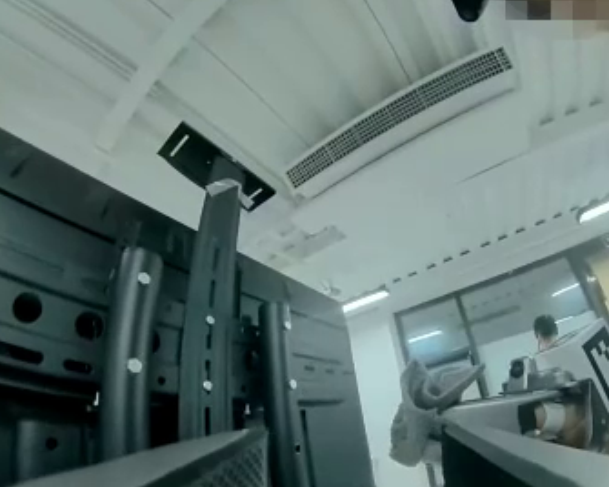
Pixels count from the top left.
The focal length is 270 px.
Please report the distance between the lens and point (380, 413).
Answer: In camera coordinates, point (380, 413) has a depth of 314.8 centimeters.
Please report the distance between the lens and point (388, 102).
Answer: In camera coordinates, point (388, 102) has a depth of 136.9 centimeters.
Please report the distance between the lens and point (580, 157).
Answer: In camera coordinates, point (580, 157) has a depth of 178.8 centimeters.
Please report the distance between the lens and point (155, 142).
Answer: In camera coordinates, point (155, 142) has a depth of 169.7 centimeters.
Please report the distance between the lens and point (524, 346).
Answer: In camera coordinates, point (524, 346) has a depth of 259.7 centimeters.
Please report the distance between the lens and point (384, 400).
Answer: In camera coordinates, point (384, 400) has a depth of 321.0 centimeters.
